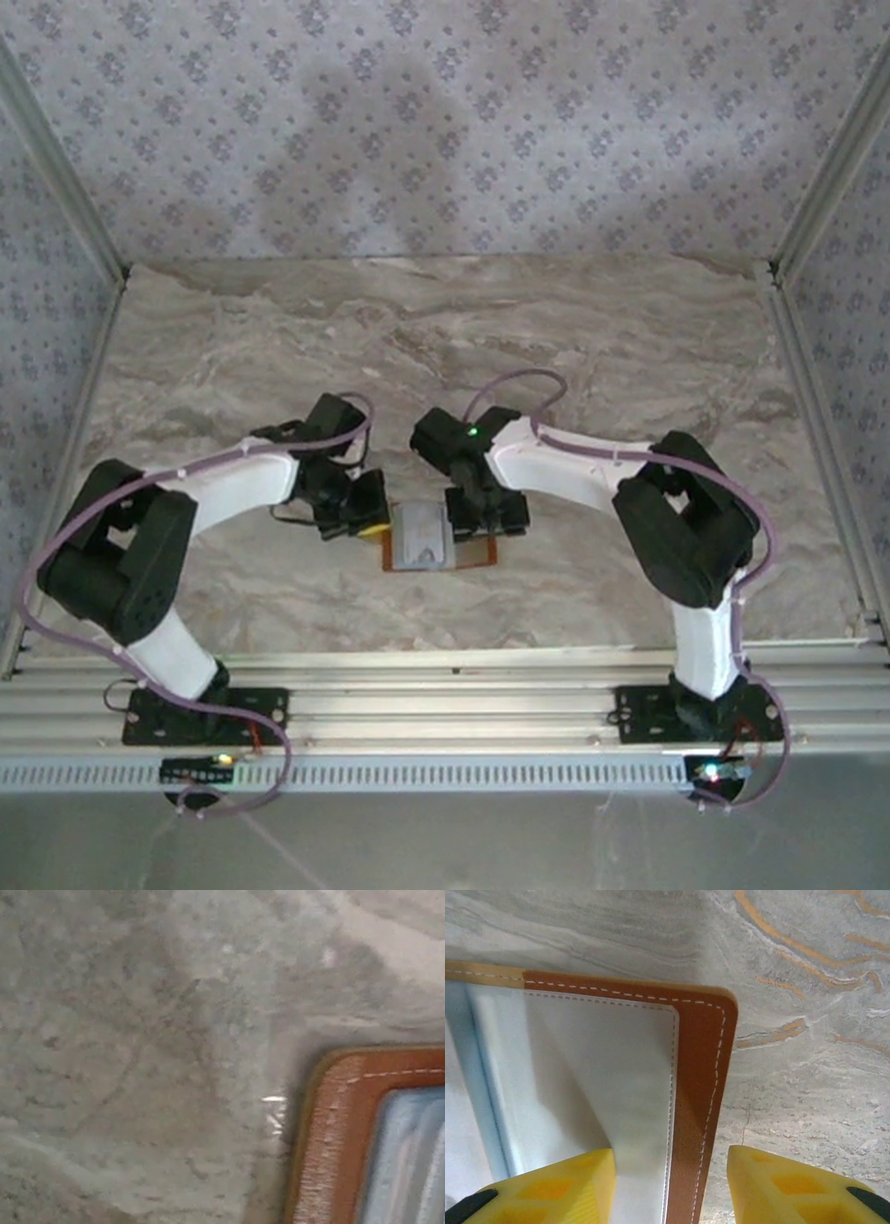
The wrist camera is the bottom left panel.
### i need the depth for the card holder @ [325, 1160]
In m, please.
0.091 meters from the camera.

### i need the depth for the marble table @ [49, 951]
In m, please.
0.070 meters from the camera.

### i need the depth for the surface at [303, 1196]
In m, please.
0.093 meters from the camera.

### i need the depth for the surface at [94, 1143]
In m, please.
0.081 meters from the camera.

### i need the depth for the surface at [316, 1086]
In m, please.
0.087 meters from the camera.

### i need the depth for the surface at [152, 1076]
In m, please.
0.080 meters from the camera.

